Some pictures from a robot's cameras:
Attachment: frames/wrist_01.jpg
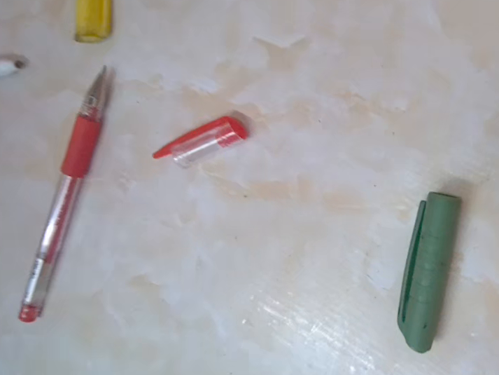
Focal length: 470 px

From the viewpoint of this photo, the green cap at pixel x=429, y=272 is 16.5 centimetres away.
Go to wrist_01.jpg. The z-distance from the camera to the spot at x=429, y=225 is 16.6 centimetres.
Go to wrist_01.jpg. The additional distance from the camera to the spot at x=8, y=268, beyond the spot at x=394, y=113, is 14.2 centimetres.
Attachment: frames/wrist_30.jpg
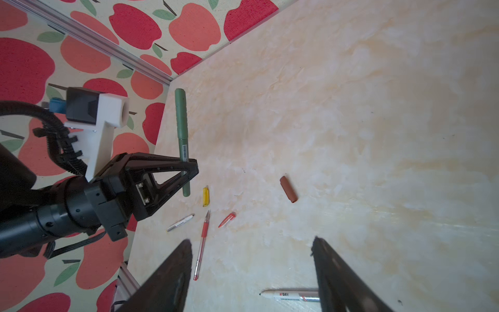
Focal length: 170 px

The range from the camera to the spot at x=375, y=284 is 20.1 centimetres.
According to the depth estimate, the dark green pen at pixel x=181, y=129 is 20.3 centimetres from the camera.
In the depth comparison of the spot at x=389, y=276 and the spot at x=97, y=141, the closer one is the spot at x=97, y=141.
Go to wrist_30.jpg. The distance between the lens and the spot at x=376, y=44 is 26.1 centimetres.
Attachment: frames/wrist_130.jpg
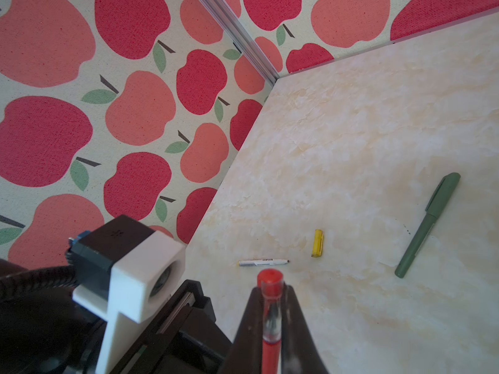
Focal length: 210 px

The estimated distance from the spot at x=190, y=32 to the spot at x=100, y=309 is 69.2 centimetres.
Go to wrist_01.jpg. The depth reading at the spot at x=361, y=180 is 19.5 centimetres.
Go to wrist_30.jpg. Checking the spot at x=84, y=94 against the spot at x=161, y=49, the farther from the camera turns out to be the spot at x=161, y=49.
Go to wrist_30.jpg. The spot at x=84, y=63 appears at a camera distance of 61.5 centimetres.
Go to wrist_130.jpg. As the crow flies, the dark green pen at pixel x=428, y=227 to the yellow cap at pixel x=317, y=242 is 14.7 centimetres.
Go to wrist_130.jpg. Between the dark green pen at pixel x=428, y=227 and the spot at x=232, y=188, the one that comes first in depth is the dark green pen at pixel x=428, y=227.
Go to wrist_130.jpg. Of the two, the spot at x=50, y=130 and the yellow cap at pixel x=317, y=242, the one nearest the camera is the yellow cap at pixel x=317, y=242.
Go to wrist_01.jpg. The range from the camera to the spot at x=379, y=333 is 18.9 centimetres.
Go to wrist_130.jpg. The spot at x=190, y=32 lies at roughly 60.8 centimetres from the camera.
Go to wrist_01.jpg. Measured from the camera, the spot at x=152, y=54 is 26.2 centimetres away.
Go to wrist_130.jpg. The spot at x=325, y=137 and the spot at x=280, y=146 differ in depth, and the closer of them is the spot at x=325, y=137.
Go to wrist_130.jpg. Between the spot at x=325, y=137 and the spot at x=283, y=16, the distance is 35.5 centimetres.
